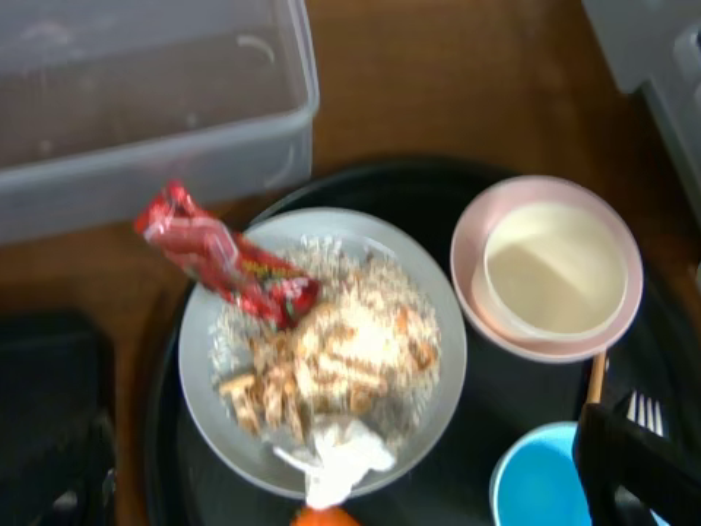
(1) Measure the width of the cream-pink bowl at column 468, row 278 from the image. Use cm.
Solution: about 11.9 cm
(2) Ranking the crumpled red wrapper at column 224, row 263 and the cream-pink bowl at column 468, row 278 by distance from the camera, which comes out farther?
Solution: the cream-pink bowl
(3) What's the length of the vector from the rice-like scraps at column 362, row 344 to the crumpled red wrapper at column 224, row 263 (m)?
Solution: about 0.115 m
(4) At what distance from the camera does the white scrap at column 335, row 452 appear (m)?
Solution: about 0.297 m
